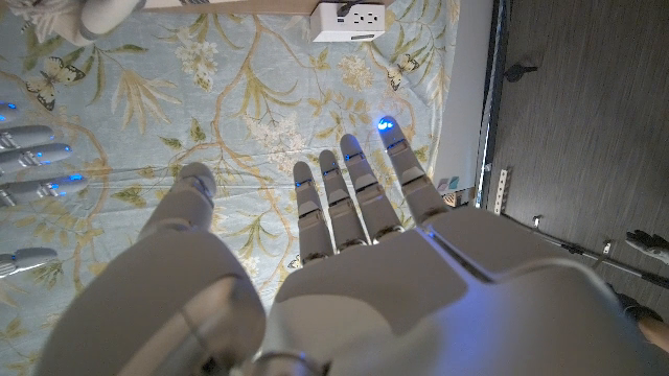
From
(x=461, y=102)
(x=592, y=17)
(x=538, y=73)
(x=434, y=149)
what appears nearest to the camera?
(x=434, y=149)

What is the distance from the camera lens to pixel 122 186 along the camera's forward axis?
1.496 ft

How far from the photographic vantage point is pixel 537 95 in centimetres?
124.7

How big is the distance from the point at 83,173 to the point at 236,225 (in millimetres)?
284

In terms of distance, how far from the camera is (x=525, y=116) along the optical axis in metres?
1.321

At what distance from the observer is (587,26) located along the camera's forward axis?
3.381 feet

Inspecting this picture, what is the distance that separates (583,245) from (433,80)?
1282 millimetres

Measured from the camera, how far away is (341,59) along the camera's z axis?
0.532 meters

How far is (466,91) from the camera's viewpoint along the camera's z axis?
147.2 centimetres

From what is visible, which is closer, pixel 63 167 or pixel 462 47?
pixel 63 167

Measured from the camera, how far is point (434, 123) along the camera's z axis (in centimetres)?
62.9

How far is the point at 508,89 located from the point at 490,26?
0.371 m

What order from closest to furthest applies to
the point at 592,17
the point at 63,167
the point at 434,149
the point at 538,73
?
the point at 63,167 < the point at 434,149 < the point at 592,17 < the point at 538,73

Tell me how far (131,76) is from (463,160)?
5.748 feet

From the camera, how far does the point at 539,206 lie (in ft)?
4.367

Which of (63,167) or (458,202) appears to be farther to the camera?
(458,202)

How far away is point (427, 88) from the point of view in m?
0.596

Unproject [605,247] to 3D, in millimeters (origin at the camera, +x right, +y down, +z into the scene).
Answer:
(1302, 229, 1097)

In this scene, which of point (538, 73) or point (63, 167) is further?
point (538, 73)

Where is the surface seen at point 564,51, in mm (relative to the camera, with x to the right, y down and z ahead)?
(1129, -629, 1115)

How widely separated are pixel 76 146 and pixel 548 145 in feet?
5.989

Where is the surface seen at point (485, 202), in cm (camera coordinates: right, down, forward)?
(110.5, 5.1, 164.7)

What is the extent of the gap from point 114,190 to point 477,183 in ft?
6.316
